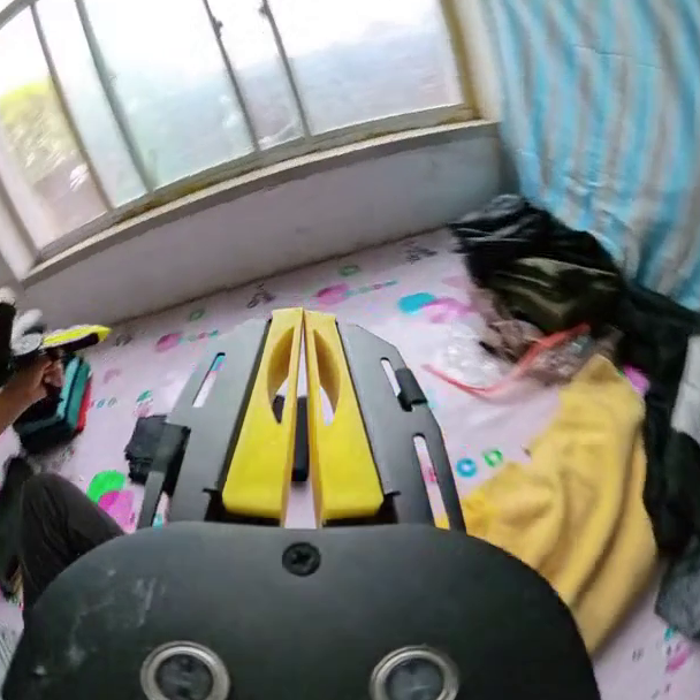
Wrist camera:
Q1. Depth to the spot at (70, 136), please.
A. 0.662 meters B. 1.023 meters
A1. B

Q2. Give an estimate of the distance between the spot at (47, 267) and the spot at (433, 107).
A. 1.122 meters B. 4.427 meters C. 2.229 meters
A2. C

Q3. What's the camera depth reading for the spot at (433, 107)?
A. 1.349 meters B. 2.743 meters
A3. A

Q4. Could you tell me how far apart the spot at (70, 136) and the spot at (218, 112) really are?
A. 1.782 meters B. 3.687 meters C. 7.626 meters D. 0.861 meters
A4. D

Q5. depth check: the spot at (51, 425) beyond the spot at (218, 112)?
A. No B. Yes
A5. A

